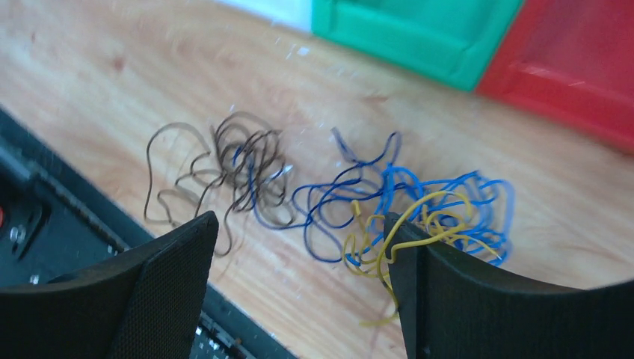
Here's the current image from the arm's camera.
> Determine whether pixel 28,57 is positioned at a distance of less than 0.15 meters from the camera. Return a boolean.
False
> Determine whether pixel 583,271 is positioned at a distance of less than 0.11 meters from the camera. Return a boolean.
False
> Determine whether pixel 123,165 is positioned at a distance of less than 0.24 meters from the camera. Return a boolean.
False
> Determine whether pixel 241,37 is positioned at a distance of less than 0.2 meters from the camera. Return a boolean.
False
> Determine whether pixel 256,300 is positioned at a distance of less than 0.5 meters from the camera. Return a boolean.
True
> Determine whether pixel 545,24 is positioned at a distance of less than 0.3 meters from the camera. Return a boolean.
True
